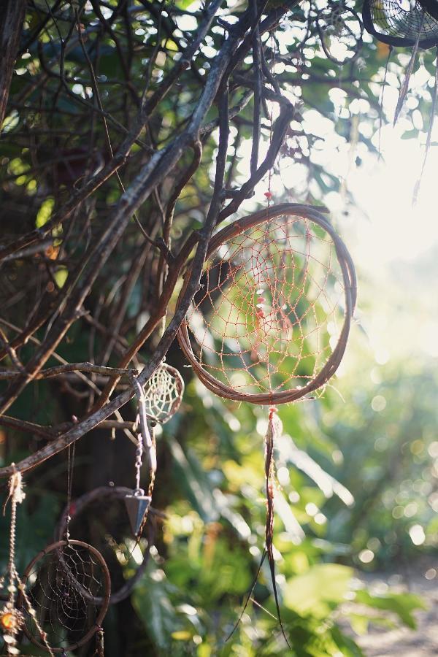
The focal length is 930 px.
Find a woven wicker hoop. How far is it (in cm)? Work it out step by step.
Pixel: (347, 317)
Endpoints: (253, 403), (309, 206)
Span in pixels = √((309 - 253)² + (403 - 206)²) = 205 px
Physical span ≈ 29.8 cm
Depth = focal length × physical span / span in pixels = 930 × 29.8 / 205 = 135.2 cm
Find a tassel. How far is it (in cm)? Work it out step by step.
Pixel: (269, 502)
Endpoints: (269, 408), (289, 647)
Span in pixels = √((289 - 269)² + (647 - 408)²) = 240 px
Physical span ≈ 36.1 cm
Depth = focal length × physical span / span in pixels = 930 × 36.1 / 240 = 139.9 cm
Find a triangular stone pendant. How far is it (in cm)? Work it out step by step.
Pixel: (137, 509)
Endpoints: (134, 535), (139, 490)
Span in pixels = √((139 - 134)² + (535 - 490)²) = 45 px
Physical span ≈ 6.5 cm
Depth = focal length × physical span / span in pixels = 930 × 6.5 / 45 = 134.3 cm
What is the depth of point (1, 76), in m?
1.42
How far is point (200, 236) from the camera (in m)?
1.34
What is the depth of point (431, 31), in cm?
149.8
